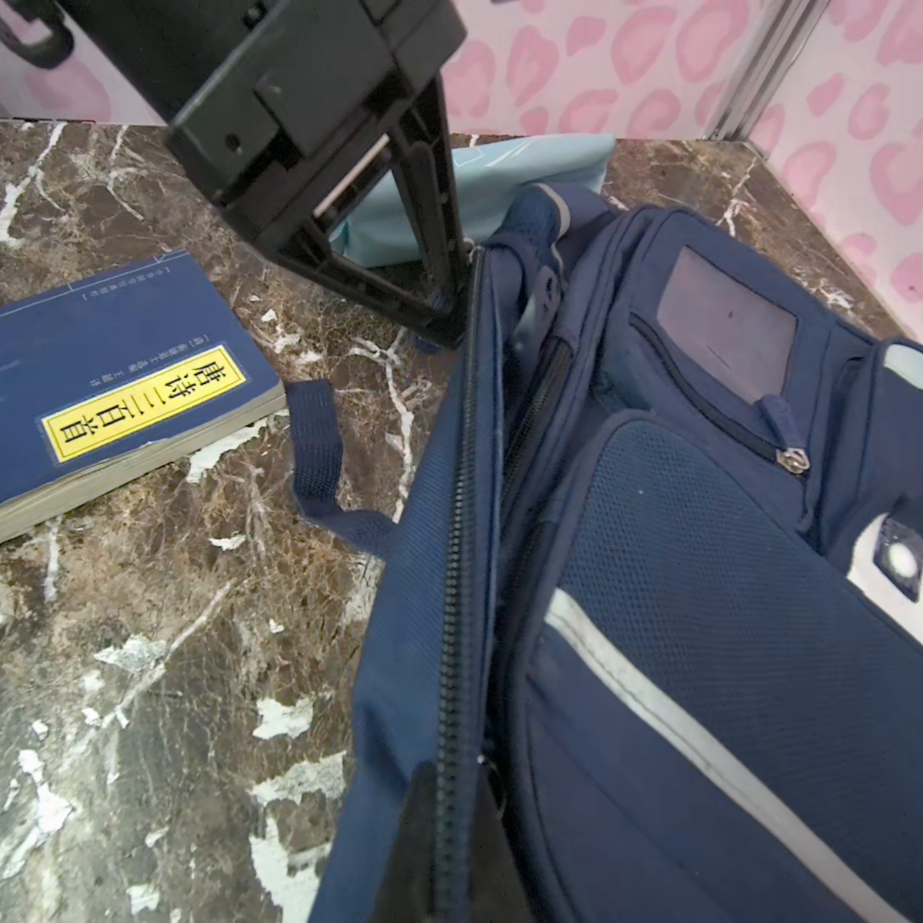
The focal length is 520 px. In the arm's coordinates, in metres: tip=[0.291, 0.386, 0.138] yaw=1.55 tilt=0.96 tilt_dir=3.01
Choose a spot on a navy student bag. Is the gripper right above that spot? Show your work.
Navy student bag: pixel (773, 655)
Spot straight below the gripper: (437, 758)
Gap right in the picture ~ 0.113 m
Gap up in the picture ~ 0.025 m
Picture right, in the arm's axes = (cos(yaw), sin(yaw)) = (cos(1.55), sin(1.55)) = (0.021, 1.000)
Picture up, in the arm's axes = (-sin(yaw), cos(yaw)) = (-1.000, 0.021)
Move = gap right * picture right + gap up * picture up = 0.113 * (0.021, 1.000) + 0.025 * (-1.000, 0.021) = (-0.023, 0.114) m
Goal = tip + move = (0.291, 0.386) + (-0.023, 0.114) = (0.268, 0.500) m
Distance to move = sqrt((-0.023)**2 + 0.114**2) = 0.116 m
Lined up (within 0.02 m)? 0.116 >= 0.02, so no
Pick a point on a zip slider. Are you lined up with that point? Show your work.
Zip slider: pixel (773, 405)
Spot straight below the gripper: (437, 758)
Gap right in the picture ~ 0.183 m
Gap up in the picture ~ 0.144 m
Picture right, in the arm's axes = (cos(yaw), sin(yaw)) = (cos(1.55), sin(1.55)) = (0.021, 1.000)
Picture up, in the arm's axes = (-sin(yaw), cos(yaw)) = (-1.000, 0.021)
Move = gap right * picture right + gap up * picture up = 0.183 * (0.021, 1.000) + 0.144 * (-1.000, 0.021) = (-0.140, 0.186) m
Goal = tip + move = (0.291, 0.386) + (-0.140, 0.186) = (0.151, 0.572) m
Distance to move = sqrt((-0.140)**2 + 0.186**2) = 0.233 m
Lined up (within 0.02 m)? 0.233 >= 0.02, so no
